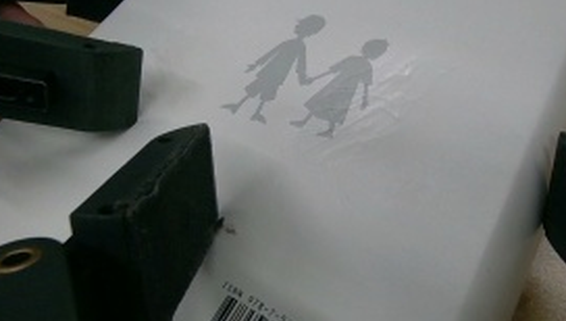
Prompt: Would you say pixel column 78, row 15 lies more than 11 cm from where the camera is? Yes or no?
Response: Yes

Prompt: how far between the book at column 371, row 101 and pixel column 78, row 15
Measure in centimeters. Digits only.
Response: 13.6

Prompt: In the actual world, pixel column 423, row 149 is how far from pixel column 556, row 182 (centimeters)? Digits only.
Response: 2.6

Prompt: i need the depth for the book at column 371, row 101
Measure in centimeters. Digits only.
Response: 9.9

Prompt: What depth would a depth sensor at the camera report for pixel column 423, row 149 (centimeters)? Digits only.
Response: 8.8

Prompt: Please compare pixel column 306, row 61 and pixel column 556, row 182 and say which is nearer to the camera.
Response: pixel column 556, row 182

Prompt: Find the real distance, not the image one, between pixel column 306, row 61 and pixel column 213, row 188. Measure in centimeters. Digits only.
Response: 4.2

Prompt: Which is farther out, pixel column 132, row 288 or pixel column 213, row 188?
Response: pixel column 213, row 188

